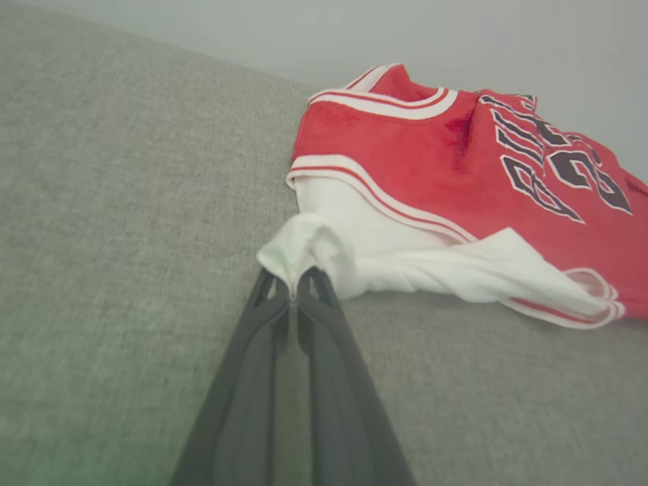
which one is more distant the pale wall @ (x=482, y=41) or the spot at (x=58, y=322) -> the pale wall @ (x=482, y=41)
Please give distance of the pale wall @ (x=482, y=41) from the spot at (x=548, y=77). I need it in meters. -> 0.101 meters
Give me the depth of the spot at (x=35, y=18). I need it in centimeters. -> 20.2 centimeters
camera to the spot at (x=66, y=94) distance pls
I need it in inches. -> 6.3 inches
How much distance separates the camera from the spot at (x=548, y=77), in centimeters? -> 40.2 centimeters
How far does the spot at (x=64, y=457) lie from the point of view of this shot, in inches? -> 3.2 inches
